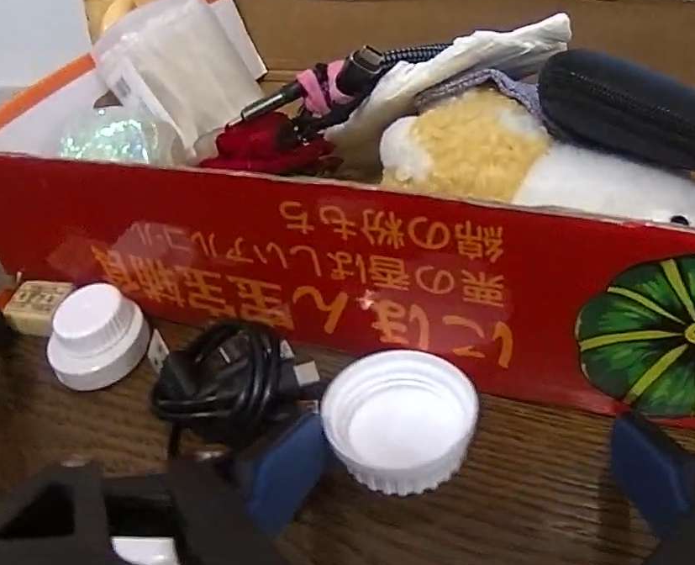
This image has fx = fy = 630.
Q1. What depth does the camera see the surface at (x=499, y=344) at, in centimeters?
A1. Estimated at 16.4 centimeters.

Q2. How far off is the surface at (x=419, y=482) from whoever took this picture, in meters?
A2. I'd say 0.157 meters.

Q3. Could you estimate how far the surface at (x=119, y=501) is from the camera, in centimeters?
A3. Maybe 8.5 centimeters.

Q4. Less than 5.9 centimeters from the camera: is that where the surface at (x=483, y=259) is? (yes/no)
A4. No.

